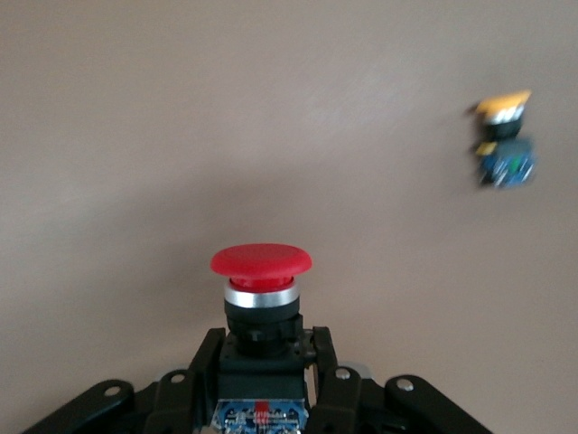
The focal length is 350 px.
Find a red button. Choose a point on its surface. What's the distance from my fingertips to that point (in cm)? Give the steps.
Where the fingertips would meet: at (268, 345), depth ≈ 16.4 cm
Red button: at (256, 267), depth ≈ 13.0 cm
Forward = object depth - fingertip depth = 13.0 - 16.4 = -3.4 cm
Right of the fingertips ≈ -0.2 cm
Down from the fingertips ≈ -4.2 cm
Distance = √(forward² + right² + down²) = √((-3.4)² + (-0.2)² + (-4.2)²) = 5.4 cm
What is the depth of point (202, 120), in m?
0.319
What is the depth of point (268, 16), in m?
0.302
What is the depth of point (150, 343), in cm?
36.4
